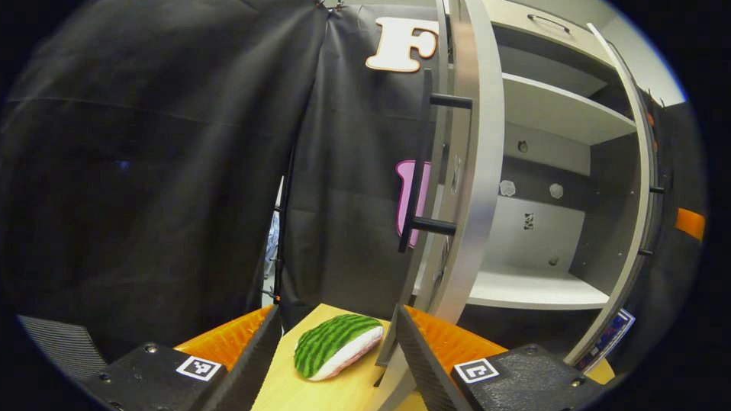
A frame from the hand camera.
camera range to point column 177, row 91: 0.292 metres
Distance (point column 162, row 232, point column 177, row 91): 0.294 metres
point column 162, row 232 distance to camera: 0.317 metres
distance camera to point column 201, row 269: 0.405 metres
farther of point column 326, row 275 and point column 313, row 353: point column 326, row 275
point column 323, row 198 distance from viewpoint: 0.717 metres
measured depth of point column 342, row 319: 0.518 metres
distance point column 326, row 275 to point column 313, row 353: 0.380 metres
